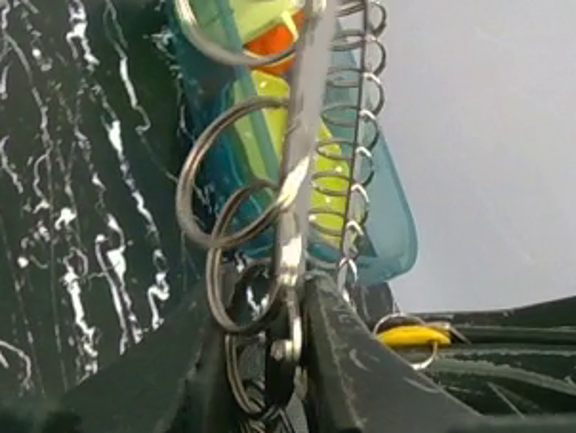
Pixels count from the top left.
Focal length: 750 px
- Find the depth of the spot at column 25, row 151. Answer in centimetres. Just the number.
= 49.3
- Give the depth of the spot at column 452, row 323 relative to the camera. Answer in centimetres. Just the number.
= 22.0
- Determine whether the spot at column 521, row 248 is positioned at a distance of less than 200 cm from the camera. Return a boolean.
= true
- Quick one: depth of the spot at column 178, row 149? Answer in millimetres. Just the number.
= 638
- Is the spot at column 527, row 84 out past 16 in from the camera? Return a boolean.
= true
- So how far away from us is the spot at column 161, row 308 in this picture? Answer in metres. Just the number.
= 0.538
